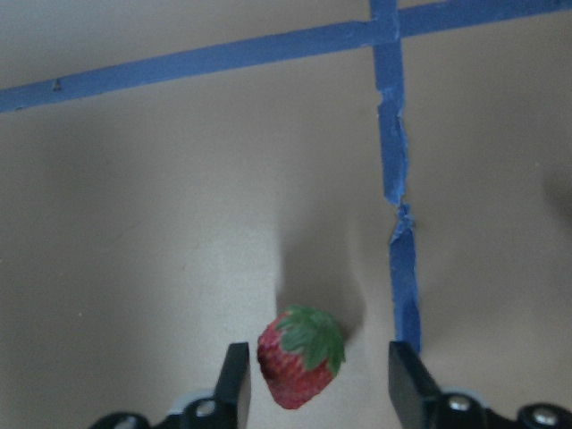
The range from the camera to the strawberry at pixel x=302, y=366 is 143 millimeters.
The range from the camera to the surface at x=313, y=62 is 155 millimeters.
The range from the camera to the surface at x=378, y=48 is 149 millimeters.
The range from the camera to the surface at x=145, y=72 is 169 millimeters.
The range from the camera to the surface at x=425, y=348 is 160 millimeters.
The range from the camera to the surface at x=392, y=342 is 144 millimeters.
